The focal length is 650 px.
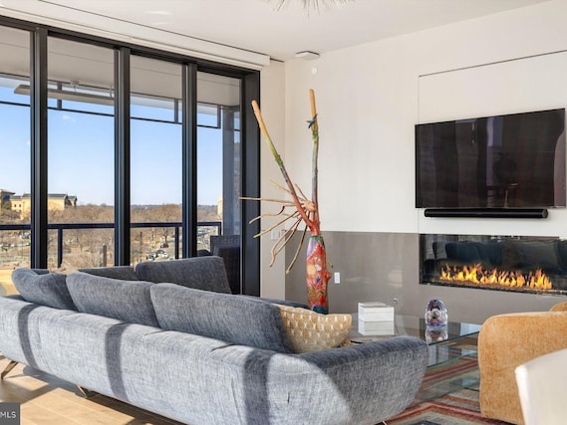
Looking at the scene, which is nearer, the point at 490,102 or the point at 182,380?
the point at 182,380

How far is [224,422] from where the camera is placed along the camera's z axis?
2.65 meters

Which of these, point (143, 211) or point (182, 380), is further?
point (143, 211)

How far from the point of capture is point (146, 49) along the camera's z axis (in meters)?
6.11

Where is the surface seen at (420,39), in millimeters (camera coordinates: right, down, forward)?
(1277, -1623, 6157)

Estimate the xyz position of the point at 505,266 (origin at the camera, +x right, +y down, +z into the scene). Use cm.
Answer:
(188, 46, 558)

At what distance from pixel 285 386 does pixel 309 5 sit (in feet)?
11.9

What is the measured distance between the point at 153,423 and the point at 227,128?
4122 mm

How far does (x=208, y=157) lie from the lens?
6755mm

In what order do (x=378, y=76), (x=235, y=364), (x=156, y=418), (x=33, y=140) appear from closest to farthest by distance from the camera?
(x=235, y=364), (x=156, y=418), (x=33, y=140), (x=378, y=76)

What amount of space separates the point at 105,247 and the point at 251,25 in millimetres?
2395

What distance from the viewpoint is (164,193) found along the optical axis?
6.32 meters

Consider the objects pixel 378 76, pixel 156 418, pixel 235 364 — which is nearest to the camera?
pixel 235 364

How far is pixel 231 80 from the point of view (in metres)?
7.10

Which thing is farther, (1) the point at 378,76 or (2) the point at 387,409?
(1) the point at 378,76

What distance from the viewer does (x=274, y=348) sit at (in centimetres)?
267

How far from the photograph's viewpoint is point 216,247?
6854 mm

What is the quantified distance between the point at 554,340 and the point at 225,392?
5.32ft

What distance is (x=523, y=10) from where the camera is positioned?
17.9 ft

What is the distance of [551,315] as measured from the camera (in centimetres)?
318

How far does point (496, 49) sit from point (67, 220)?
3950 millimetres

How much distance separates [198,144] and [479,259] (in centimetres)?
294

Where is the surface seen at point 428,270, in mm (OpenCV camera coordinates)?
(1354, 538, 6127)
